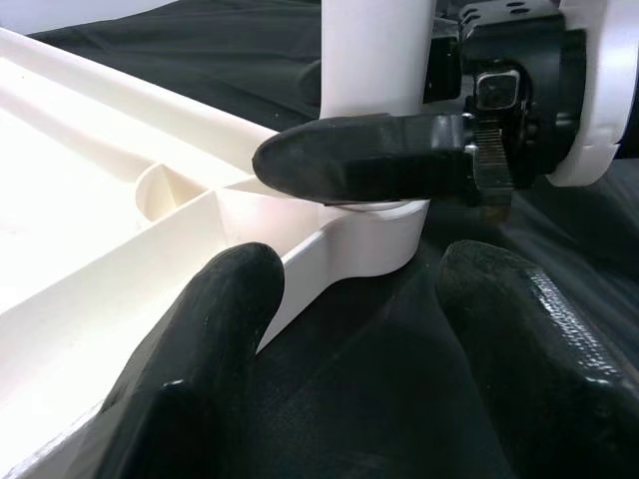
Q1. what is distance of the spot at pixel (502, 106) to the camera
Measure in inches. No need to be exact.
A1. That's 4 in.

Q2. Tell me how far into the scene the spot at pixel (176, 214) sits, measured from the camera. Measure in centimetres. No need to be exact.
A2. Depth: 14 cm.

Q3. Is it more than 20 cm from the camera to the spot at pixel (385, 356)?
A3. No

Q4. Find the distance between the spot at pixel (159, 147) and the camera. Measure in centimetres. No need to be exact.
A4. It's 21 cm away.

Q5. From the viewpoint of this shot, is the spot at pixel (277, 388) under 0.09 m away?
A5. No

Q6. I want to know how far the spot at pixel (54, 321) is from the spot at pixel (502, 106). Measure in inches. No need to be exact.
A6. roughly 6 in

